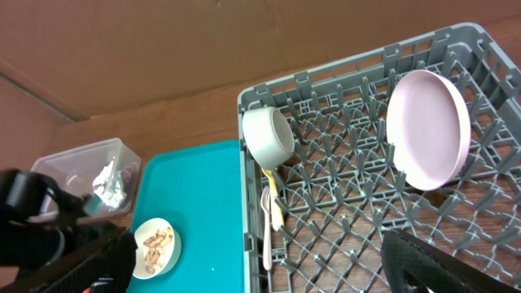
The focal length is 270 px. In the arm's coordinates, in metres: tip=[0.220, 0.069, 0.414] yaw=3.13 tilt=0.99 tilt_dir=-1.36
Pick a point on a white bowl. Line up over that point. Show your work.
White bowl: at (269, 134)
Spot straight below the gripper: (340, 287)
Gap right in the picture ≈ -0.071 m
Gap up in the picture ≈ 0.216 m
Picture right, in the arm's axes = (cos(yaw), sin(yaw)) = (cos(3.13), sin(3.13)) = (-1.000, 0.012)
Picture up, in the arm's axes = (-sin(yaw), cos(yaw)) = (-0.012, -1.000)
Move = gap right × picture right + gap up × picture up = -0.071 × (-1.000, 0.012) + 0.216 × (-0.012, -1.000) = (0.068, -0.217) m
Goal = tip + move = (0.220, 0.069) + (0.068, -0.217) = (0.288, -0.148) m
Distance to move = √(0.068² + (-0.217)²) = 0.227 m
Lined up already (within 0.02 m)? 0.227 ≥ 0.02, so no
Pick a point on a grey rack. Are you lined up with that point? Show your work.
Grey rack: at (342, 268)
Spot straight below the gripper: (340, 287)
Gap right in the picture ≈ 0.008 m
Gap up in the picture ≈ 0.028 m
Picture right, in the arm's axes = (cos(yaw), sin(yaw)) = (cos(3.13), sin(3.13)) = (-1.000, 0.012)
Picture up, in the arm's axes = (-sin(yaw), cos(yaw)) = (-0.012, -1.000)
Move = gap right × picture right + gap up × picture up = 0.008 × (-1.000, 0.012) + 0.028 × (-0.012, -1.000) = (-0.008, -0.028) m
Goal = tip + move = (0.220, 0.069) + (-0.008, -0.028) = (0.212, 0.041) m
Distance to move = √((-0.008)² + (-0.028)²) = 0.029 m
Lined up (within 0.02 m)? 0.029 ≥ 0.02, so no
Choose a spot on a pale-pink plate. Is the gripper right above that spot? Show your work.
Pale-pink plate: at (427, 125)
Spot straight below the gripper: (340, 287)
Gap right in the picture ≈ 0.173 m
Gap up in the picture ≈ 0.221 m
Picture right, in the arm's axes = (cos(yaw), sin(yaw)) = (cos(3.13), sin(3.13)) = (-1.000, 0.012)
Picture up, in the arm's axes = (-sin(yaw), cos(yaw)) = (-0.012, -1.000)
Move = gap right × picture right + gap up × picture up = 0.173 × (-1.000, 0.012) + 0.221 × (-0.012, -1.000) = (-0.176, -0.219) m
Goal = tip + move = (0.220, 0.069) + (-0.176, -0.219) = (0.044, -0.150) m
Distance to move = √((-0.176)² + (-0.219)²) = 0.281 m
Lined up (within 0.02 m)? 0.281 ≥ 0.02, so no
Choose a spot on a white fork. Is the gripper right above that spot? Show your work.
White fork: at (266, 232)
Spot straight below the gripper: (340, 287)
Gap right in the picture ≈ -0.120 m
Gap up in the picture ≈ 0.093 m
Picture right, in the arm's axes = (cos(yaw), sin(yaw)) = (cos(3.13), sin(3.13)) = (-1.000, 0.012)
Picture up, in the arm's axes = (-sin(yaw), cos(yaw)) = (-0.012, -1.000)
Move = gap right × picture right + gap up × picture up = -0.120 × (-1.000, 0.012) + 0.093 × (-0.012, -1.000) = (0.119, -0.094) m
Goal = tip + move = (0.220, 0.069) + (0.119, -0.094) = (0.339, -0.025) m
Distance to move = √(0.119² + (-0.094)²) = 0.152 m
Lined up (within 0.02 m)? 0.152 ≥ 0.02, so no
